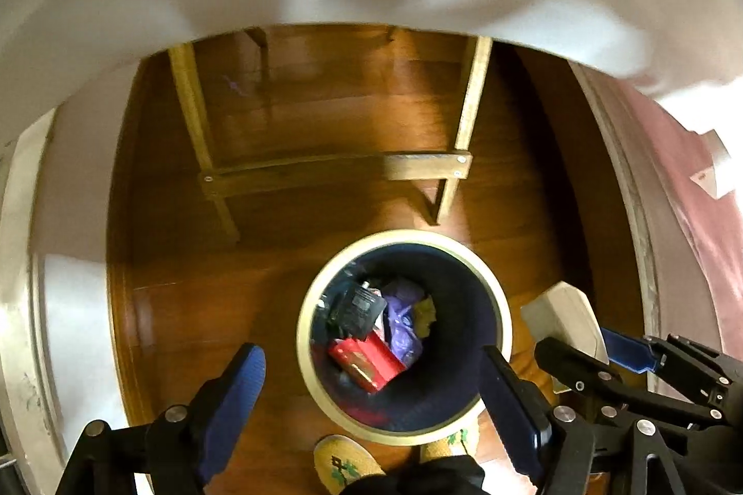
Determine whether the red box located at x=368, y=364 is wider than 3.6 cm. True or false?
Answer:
True.
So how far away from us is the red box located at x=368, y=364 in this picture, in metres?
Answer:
About 0.421 m.
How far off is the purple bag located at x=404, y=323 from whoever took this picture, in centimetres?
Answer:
About 45.3 cm.
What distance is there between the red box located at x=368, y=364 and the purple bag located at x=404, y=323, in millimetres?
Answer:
About 80 mm.
